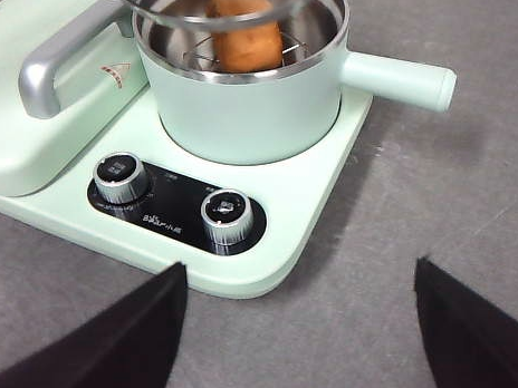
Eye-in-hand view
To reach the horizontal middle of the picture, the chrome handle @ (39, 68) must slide right.
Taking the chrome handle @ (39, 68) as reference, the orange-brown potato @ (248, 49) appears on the right side in the photo.
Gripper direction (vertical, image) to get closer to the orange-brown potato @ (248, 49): up.
